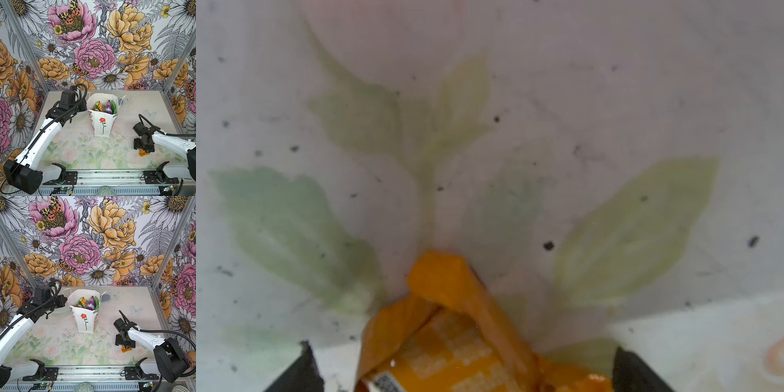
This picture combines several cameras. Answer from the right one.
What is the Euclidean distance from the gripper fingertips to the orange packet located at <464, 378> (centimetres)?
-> 0.1 cm
